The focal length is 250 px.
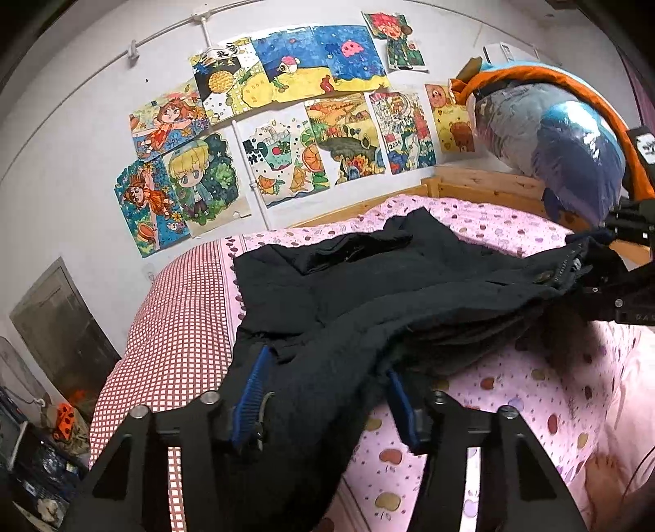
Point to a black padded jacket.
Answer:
(409, 294)

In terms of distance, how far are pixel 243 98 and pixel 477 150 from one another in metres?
1.142

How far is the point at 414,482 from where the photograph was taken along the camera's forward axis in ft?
0.482

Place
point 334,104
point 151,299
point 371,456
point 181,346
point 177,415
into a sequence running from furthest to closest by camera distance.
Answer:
point 334,104 > point 151,299 > point 181,346 > point 371,456 > point 177,415

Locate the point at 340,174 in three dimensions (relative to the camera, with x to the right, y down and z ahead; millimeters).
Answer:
(67, -434, 925)

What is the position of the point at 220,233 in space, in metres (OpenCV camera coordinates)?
(-0.394, -0.197, 0.900)

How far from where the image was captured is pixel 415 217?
23.57 inches

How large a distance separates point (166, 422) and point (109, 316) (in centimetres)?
128.3

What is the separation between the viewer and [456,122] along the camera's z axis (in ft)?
3.036

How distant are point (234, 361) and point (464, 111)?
141.8 centimetres

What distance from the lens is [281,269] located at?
518 millimetres

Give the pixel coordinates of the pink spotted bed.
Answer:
(532, 380)

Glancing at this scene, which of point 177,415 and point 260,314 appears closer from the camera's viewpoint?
point 177,415

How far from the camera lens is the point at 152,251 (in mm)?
845

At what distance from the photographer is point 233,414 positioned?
71 millimetres

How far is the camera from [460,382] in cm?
22.6

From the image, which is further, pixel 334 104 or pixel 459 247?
pixel 334 104

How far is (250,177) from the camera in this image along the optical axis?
2.772 feet

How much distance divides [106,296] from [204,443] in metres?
1.256
